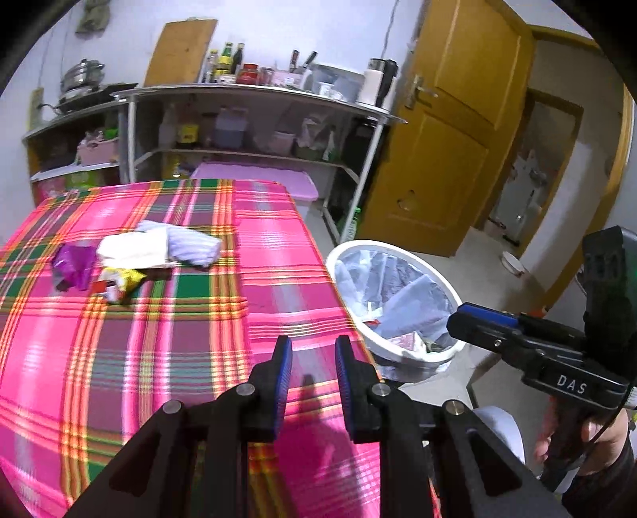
am i right that pixel (471, 317) is further from camera than pixel (428, 122)
Return JSON.
Answer:
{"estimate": false}
Identify whichever of pixel (468, 196) and pixel (402, 139) lies farther from the camera. Return JSON.
Answer:
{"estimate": "pixel (468, 196)"}
Give me the depth of pixel (443, 230). (Unit: mm) Return JSON.
Answer:
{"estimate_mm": 1393}
